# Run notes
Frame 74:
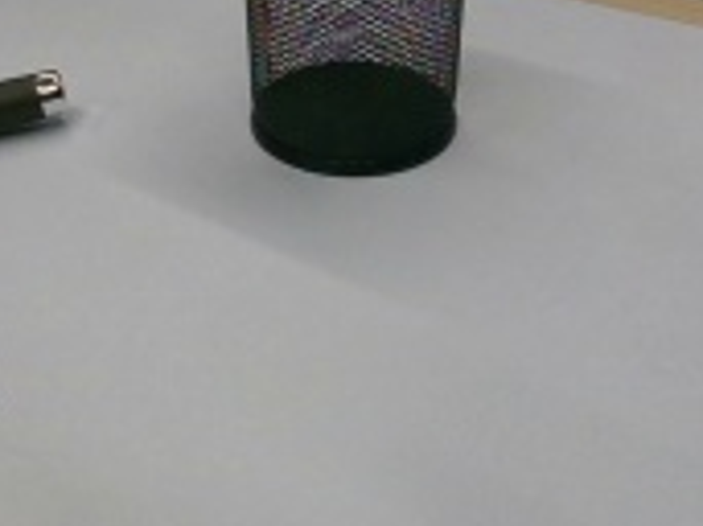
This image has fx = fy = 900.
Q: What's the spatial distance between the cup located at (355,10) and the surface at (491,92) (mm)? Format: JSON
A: {"result_mm": 110}
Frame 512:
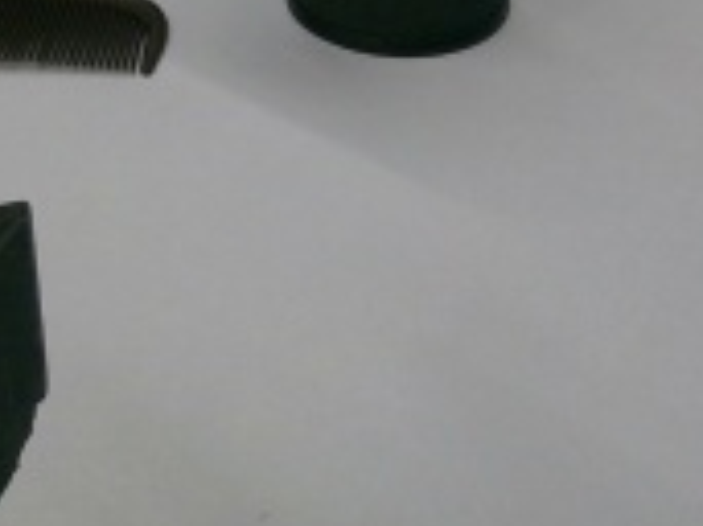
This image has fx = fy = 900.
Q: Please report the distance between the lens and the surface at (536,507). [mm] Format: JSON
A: {"result_mm": 187}
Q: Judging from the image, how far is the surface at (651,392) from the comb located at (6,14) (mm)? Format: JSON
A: {"result_mm": 242}
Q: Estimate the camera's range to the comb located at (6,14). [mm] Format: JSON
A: {"result_mm": 304}
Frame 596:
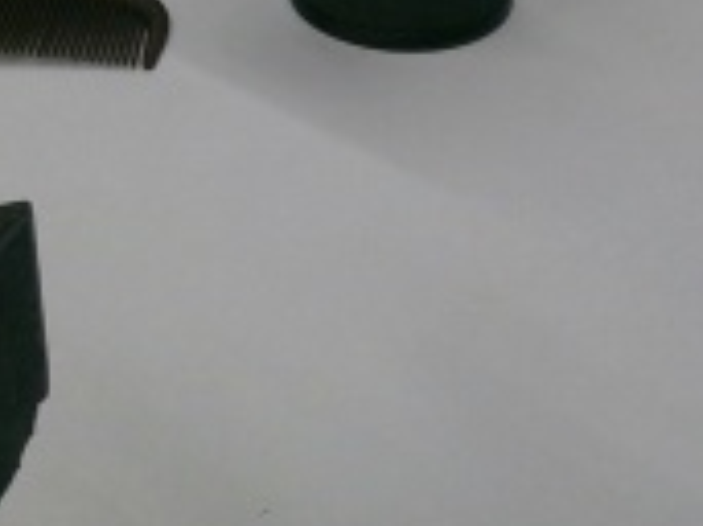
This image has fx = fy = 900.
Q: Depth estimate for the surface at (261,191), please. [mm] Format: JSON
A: {"result_mm": 250}
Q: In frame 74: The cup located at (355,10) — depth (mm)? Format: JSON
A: {"result_mm": 290}
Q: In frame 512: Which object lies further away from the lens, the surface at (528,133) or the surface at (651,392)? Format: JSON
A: {"result": "surface at (528,133)"}
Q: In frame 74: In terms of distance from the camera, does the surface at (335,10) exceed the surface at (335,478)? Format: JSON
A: {"result": true}
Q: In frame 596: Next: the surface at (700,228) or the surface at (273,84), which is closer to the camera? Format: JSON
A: {"result": "surface at (700,228)"}
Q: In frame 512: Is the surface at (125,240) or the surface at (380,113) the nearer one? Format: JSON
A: {"result": "surface at (125,240)"}
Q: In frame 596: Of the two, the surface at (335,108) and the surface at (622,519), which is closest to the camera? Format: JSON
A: {"result": "surface at (622,519)"}
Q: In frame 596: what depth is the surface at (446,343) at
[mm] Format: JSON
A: {"result_mm": 214}
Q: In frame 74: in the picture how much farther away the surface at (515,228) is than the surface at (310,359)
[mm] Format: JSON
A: {"result_mm": 49}
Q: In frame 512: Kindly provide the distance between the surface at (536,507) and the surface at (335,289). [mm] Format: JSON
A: {"result_mm": 72}
